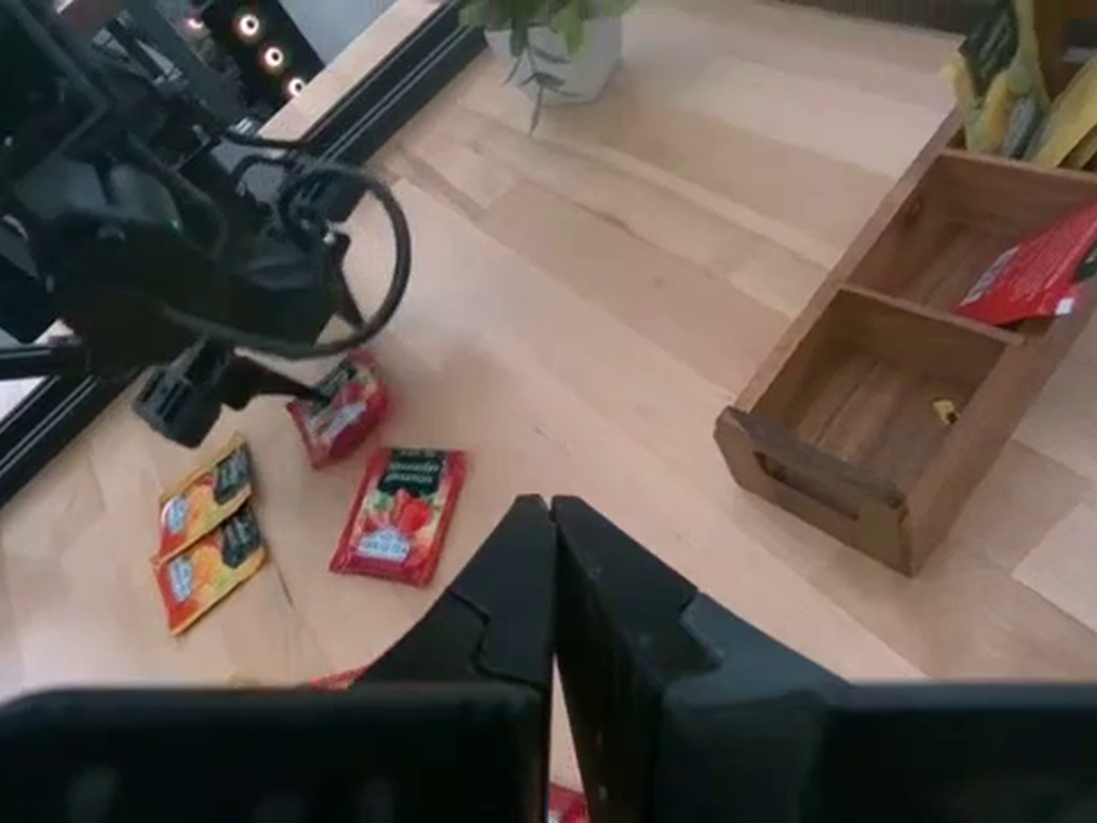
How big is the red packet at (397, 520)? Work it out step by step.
True span ≈ 7.3 cm
Edge pixels: (380, 578), (419, 451)
Apparent span = √((419 - 380)² + (578 - 451)²) = 133 px
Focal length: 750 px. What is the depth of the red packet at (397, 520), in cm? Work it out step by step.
Distance from the camera = focal length · true span / apparent span = 750 · 7.3 / 133 = 41.2 cm
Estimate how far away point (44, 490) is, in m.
0.592
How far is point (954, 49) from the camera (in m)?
0.398
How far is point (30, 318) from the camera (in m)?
1.922
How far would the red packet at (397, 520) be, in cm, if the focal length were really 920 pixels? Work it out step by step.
Distance from the camera = focal length · true span / apparent span = 920 · 7.3 / 133 = 50.5 cm
